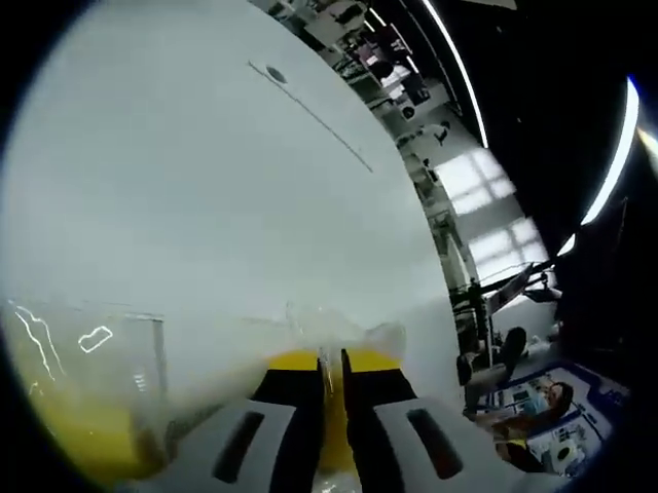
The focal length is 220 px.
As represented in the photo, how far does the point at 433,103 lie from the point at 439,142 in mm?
3301

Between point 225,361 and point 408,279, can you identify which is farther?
point 408,279

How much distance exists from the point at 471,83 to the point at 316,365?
4.936 m

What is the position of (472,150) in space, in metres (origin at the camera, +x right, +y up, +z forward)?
(3.474, 2.402, 4.235)

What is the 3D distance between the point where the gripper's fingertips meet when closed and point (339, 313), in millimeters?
47

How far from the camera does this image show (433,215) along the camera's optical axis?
14.708 ft

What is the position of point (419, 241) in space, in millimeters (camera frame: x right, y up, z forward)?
(213, 12, 506)

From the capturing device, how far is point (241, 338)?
0.099 metres

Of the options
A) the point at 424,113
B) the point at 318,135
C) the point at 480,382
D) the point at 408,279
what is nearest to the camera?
the point at 318,135

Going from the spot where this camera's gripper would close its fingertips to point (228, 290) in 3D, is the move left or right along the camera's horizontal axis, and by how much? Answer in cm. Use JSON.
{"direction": "left", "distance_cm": 5.2}

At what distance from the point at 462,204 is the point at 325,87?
4824mm

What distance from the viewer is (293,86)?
27.0cm

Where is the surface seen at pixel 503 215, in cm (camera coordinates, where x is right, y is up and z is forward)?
(368.1, 68.2, 362.2)

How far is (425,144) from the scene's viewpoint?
288.7 cm

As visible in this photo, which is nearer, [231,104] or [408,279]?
[231,104]

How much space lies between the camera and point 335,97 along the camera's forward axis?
1.447 ft

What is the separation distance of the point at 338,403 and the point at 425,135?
355.0 centimetres

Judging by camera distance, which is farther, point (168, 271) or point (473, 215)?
point (473, 215)

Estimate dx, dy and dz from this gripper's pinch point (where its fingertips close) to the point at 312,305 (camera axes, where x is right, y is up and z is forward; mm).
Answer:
(-12, 9, 25)

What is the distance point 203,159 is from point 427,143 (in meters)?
3.508

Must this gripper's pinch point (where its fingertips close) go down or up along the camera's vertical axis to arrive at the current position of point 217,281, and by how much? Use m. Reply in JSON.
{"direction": "up", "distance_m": 0.032}

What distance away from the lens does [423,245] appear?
20.47 inches

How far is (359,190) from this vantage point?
0.301 meters

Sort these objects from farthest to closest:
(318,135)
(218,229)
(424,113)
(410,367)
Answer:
(424,113)
(318,135)
(410,367)
(218,229)

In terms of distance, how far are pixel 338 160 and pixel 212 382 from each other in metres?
0.285

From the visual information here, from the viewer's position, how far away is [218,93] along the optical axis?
0.455 ft

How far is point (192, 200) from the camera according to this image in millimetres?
102
